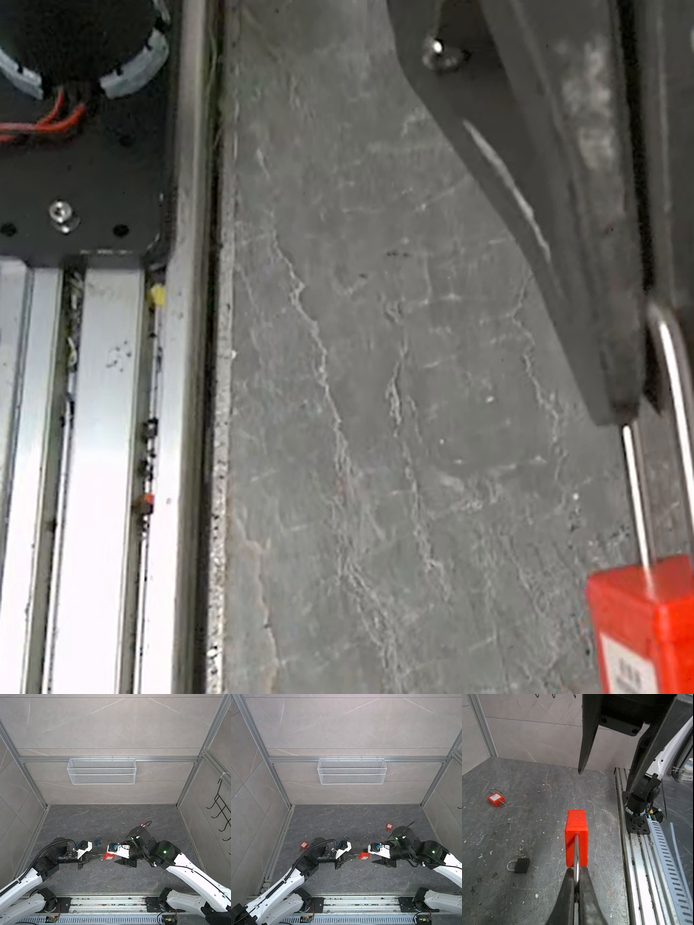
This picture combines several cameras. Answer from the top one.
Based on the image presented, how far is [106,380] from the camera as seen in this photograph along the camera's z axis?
0.42 m

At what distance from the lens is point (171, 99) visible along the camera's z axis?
472 mm

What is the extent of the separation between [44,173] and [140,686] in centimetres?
19.8

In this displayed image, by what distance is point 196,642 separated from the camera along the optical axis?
377 mm

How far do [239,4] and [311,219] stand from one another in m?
0.11

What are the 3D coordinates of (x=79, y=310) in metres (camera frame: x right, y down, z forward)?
(-0.097, -0.010, 0.438)

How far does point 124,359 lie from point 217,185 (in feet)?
0.29

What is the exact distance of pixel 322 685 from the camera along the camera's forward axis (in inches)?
14.17

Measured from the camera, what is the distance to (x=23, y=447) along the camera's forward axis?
41.1cm

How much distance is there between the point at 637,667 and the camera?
0.13m

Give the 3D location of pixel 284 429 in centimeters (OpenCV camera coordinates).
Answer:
(-2.1, 3.2, 40.6)

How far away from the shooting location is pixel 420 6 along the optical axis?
0.17m

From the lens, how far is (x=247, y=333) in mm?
426

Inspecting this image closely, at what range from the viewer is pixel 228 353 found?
1.392 feet

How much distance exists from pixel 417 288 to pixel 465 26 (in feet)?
0.88

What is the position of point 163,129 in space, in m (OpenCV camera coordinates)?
(-0.067, -0.080, 0.459)
